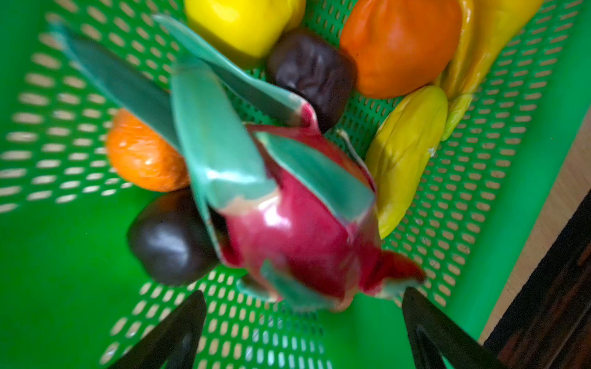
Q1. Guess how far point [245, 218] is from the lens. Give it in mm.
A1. 92mm

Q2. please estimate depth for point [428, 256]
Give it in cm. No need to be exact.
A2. 15cm

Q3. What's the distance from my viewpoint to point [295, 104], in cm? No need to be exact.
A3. 12cm

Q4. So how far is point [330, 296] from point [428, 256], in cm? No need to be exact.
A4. 10cm

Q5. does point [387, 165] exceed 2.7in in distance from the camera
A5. Yep

